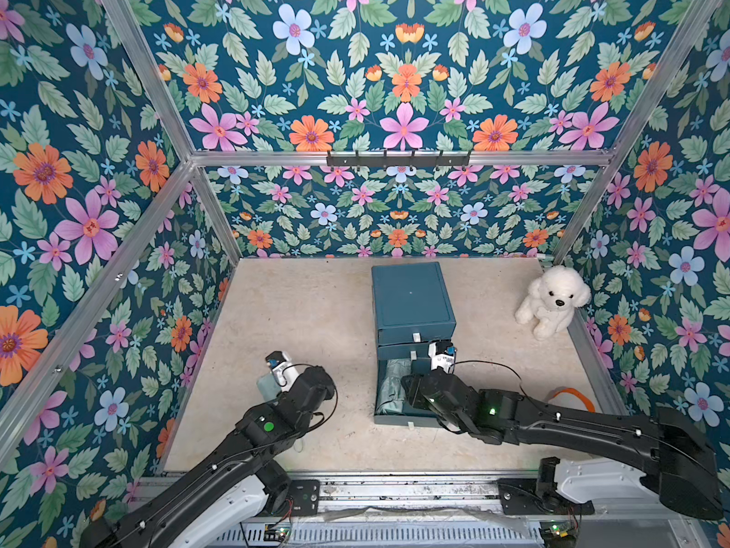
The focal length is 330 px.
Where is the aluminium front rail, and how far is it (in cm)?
(477, 510), 73.8 cm
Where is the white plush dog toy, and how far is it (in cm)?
(553, 298), 90.6 cm
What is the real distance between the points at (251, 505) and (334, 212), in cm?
82.7
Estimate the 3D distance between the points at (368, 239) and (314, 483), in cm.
76.9
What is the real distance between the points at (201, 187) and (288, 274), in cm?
37.7
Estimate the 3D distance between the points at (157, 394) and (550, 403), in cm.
100.9
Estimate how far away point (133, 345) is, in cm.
77.6
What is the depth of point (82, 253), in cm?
64.0
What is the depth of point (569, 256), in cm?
120.4
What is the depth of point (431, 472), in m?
0.80
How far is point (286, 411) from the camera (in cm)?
59.2
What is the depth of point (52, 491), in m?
0.58
